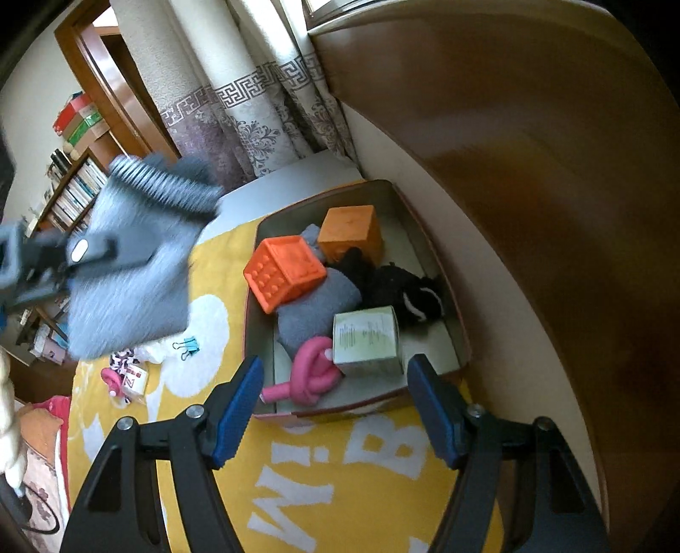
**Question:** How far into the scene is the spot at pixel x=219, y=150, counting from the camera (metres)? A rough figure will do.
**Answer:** 0.55 metres

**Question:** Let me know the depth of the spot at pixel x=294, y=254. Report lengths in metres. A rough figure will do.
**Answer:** 0.24 metres

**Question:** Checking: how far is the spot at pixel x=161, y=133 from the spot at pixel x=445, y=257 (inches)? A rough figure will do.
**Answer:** 74 inches

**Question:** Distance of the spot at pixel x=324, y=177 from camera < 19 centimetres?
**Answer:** No

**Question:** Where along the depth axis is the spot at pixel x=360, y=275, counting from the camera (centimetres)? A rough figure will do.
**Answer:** 25 centimetres

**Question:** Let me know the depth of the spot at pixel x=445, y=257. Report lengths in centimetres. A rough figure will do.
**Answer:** 21 centimetres

